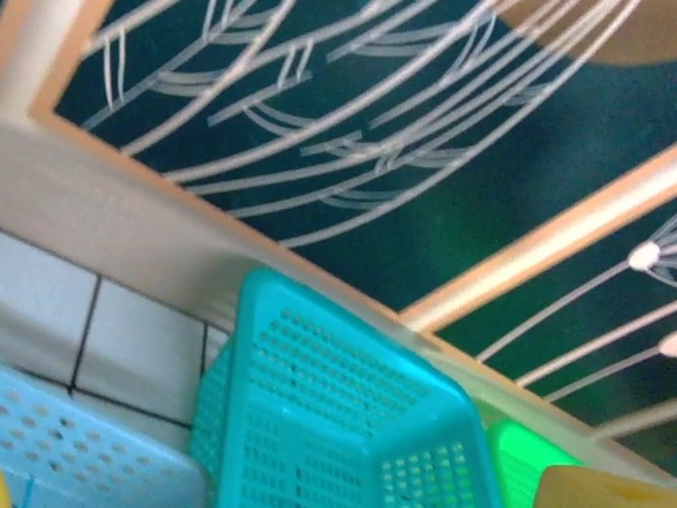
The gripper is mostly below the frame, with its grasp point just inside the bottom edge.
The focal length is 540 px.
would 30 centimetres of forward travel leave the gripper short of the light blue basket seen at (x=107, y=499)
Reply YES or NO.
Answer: NO.
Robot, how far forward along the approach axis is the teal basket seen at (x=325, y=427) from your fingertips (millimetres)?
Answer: The teal basket seen at (x=325, y=427) is 307 millimetres ahead.
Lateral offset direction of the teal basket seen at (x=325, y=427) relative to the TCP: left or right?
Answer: right
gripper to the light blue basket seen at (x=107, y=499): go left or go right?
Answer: Left, I think.
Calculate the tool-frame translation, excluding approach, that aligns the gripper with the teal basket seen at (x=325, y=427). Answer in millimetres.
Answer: The sideways and vertical offset from the gripper's axis to the teal basket seen at (x=325, y=427) is 54 millimetres right and 245 millimetres down.
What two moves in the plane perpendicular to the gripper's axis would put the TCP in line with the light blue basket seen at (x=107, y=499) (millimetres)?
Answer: The in-plane displacement from the gripper axis to the light blue basket seen at (x=107, y=499) amounts to 95 millimetres left and 177 millimetres down.
